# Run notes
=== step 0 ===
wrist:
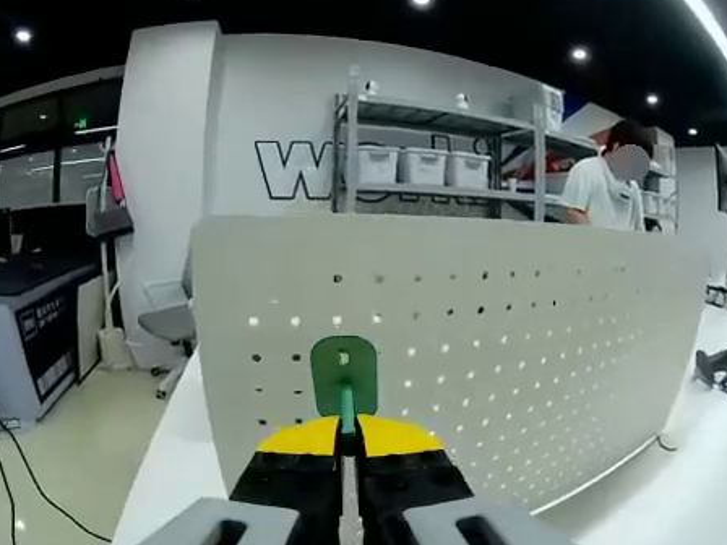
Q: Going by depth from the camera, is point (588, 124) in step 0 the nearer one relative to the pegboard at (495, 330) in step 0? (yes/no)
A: No.
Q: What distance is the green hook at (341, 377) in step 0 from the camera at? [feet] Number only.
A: 0.4
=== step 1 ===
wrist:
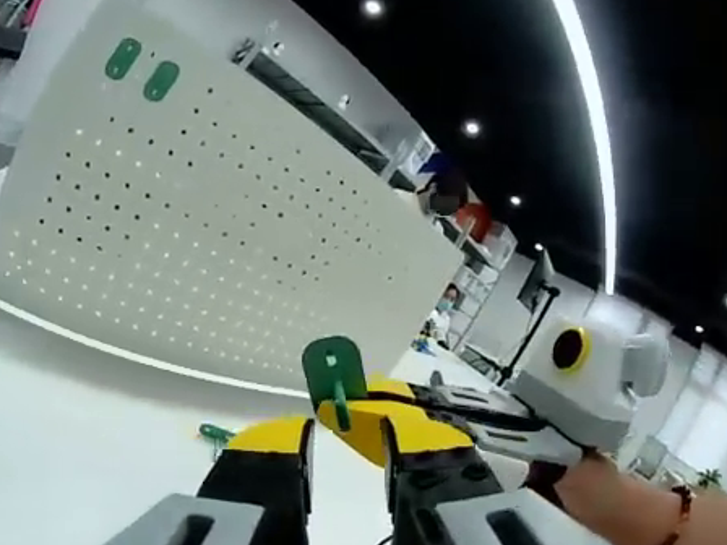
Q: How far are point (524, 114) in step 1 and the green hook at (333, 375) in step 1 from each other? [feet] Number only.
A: 11.2
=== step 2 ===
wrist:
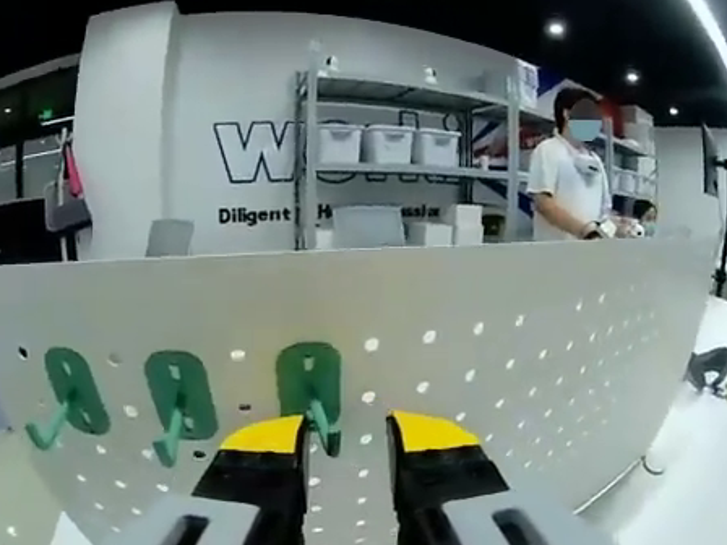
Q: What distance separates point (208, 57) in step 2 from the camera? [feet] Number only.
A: 6.5
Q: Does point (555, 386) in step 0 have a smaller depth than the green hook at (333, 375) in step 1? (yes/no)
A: No.
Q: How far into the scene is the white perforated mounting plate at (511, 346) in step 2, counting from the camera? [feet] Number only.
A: 0.5
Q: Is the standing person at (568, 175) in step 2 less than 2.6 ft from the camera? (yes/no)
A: No.
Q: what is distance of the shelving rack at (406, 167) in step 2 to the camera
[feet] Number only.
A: 6.8
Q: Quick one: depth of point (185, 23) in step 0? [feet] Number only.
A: 5.9
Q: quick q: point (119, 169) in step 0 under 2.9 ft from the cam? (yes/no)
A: No.
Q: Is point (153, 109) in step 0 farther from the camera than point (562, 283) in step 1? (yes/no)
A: No.
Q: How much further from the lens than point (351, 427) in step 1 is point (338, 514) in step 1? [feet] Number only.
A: 0.7
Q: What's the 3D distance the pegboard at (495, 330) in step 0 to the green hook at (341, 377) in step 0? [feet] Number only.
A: 0.5
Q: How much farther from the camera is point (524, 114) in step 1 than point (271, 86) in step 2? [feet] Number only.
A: 1.9
